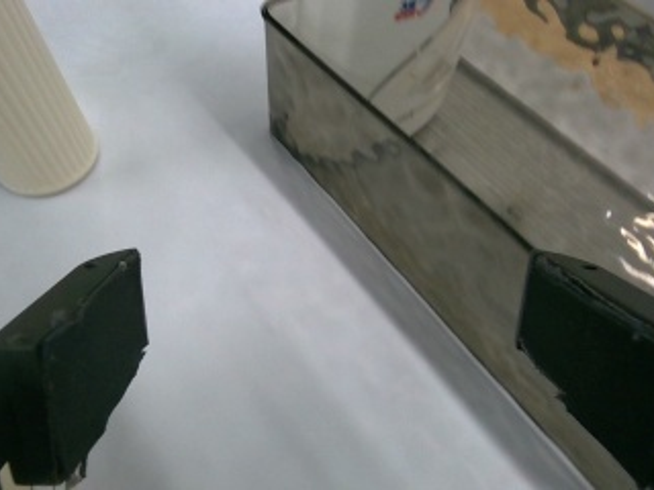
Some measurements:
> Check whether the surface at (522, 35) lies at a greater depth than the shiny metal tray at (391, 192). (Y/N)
Y.
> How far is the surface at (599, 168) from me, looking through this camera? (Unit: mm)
That's 271 mm.
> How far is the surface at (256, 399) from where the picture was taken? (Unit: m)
Maybe 0.187 m.
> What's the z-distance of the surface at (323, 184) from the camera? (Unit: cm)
Its depth is about 24.0 cm.
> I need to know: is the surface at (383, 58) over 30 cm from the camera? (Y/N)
N.
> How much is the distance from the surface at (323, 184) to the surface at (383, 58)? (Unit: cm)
Roughly 7.1 cm in a straight line.
